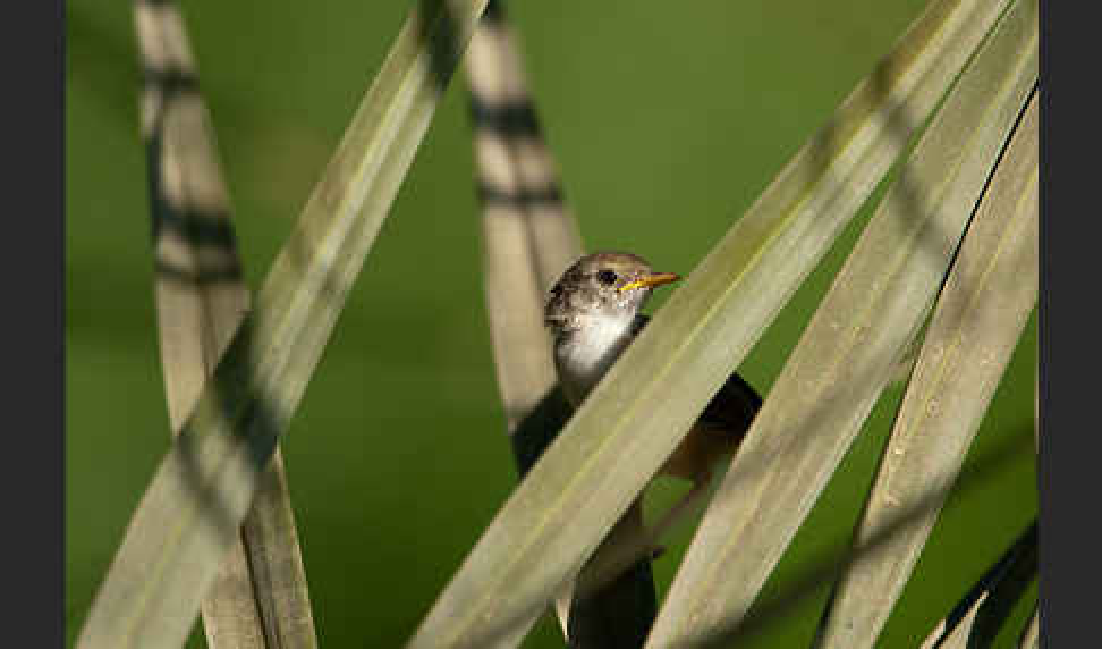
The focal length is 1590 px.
### the depth at the bird at (608,332)?
A) 37.4cm
B) 78.5cm
C) 17.8cm
A

### Pixel (622,393) nearer to the lens than pixel (221,253)?
A) Yes
B) No
A

### quick q: pixel (91,287) under 120cm from the cam?
A) Yes
B) No
A

### Depth reading at pixel (497,94)?
A) 17.3cm
B) 34.4cm
B

### How far off is pixel (91,287) from the bird at (608,332)?
A) 10.2cm
B) 19.6cm
B

